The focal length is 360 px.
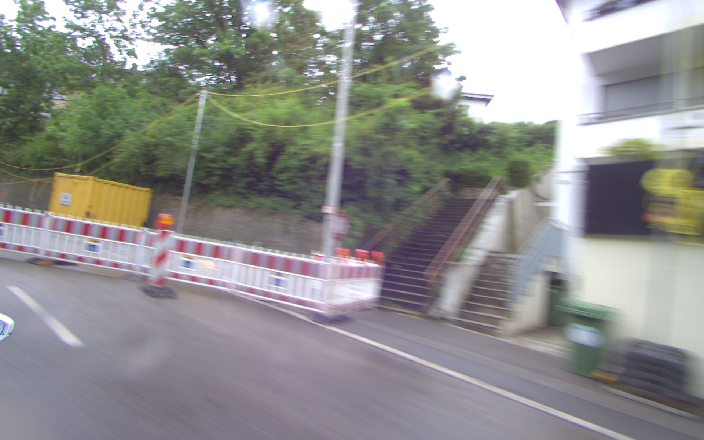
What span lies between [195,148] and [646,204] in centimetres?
1291

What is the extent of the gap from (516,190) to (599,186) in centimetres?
1009

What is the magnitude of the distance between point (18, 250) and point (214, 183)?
6.37m

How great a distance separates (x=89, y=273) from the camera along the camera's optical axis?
501 inches

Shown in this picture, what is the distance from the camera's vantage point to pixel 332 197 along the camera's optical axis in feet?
31.0

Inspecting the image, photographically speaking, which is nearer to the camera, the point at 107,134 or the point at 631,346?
the point at 631,346

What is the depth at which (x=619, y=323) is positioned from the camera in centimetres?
569

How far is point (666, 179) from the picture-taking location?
4827 millimetres

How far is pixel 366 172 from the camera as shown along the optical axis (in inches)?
407

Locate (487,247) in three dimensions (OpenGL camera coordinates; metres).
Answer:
(3.96, -0.51, -10.74)

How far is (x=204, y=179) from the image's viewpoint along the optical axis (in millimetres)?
13822

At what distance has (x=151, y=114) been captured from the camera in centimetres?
1686

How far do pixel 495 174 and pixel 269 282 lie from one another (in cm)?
1313

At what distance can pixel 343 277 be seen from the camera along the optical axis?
22.7 feet

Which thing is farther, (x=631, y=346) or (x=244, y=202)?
(x=244, y=202)

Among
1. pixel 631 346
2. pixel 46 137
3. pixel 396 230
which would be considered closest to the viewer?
pixel 631 346

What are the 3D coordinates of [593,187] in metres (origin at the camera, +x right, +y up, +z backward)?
(3.99, 0.68, -6.02)

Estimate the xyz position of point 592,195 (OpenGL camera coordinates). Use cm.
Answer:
(398, 54, -603)

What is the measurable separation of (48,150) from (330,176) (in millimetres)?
18113

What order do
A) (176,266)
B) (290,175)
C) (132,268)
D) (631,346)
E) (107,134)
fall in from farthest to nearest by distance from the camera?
(107,134)
(290,175)
(176,266)
(132,268)
(631,346)

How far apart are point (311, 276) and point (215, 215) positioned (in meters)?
7.80

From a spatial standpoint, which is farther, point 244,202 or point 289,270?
point 244,202

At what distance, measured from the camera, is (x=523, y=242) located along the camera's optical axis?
14.8m
